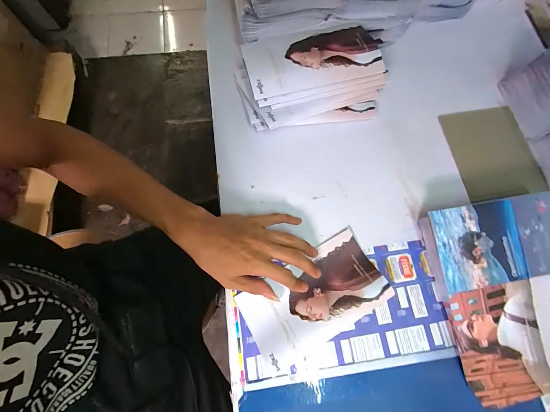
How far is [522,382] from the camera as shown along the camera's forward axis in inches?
11.95

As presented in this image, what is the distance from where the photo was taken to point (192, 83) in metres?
1.39

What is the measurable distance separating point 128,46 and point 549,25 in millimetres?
1785

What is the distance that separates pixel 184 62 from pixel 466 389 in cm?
168.3

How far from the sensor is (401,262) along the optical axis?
340 millimetres

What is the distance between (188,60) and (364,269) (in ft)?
5.05

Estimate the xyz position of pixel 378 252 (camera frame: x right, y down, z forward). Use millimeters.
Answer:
(140, 63, 343)

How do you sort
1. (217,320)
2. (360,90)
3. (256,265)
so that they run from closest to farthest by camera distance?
(256,265) → (360,90) → (217,320)

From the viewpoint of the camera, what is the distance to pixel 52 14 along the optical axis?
1.40 m

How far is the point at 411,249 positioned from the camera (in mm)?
346

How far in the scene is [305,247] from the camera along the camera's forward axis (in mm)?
322

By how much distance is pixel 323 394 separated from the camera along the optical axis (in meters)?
0.29

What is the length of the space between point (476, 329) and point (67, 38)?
85.56 inches

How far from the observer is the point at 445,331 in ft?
1.05

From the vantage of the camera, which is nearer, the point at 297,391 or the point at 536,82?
the point at 297,391

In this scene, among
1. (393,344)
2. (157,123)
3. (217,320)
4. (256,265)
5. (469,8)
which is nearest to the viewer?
(256,265)

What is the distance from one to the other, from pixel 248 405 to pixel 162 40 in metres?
1.91

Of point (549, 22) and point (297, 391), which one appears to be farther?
point (549, 22)

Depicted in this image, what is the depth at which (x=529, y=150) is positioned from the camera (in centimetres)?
38.7

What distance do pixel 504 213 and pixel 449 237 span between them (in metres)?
0.08

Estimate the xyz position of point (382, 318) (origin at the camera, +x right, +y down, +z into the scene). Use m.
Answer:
(0.135, 0.142, 0.320)

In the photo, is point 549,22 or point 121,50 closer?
point 549,22

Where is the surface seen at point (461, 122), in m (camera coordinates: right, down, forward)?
(0.289, -0.129, 0.394)
